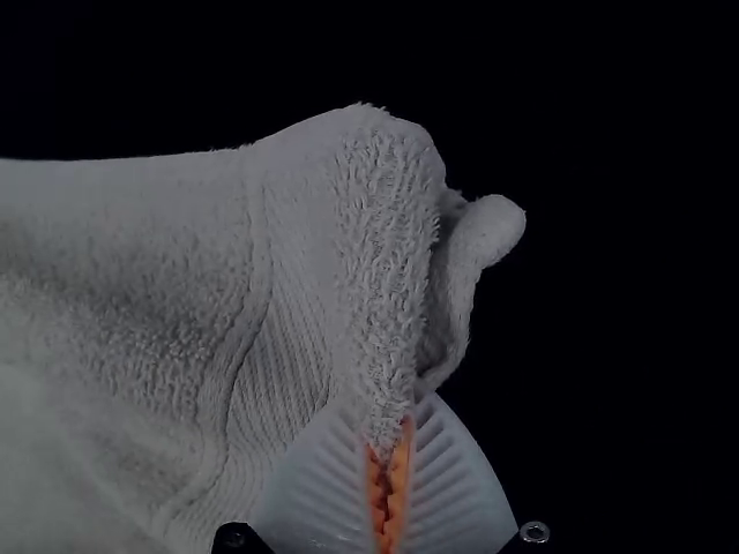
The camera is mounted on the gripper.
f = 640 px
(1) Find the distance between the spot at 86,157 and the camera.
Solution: about 24.9 cm
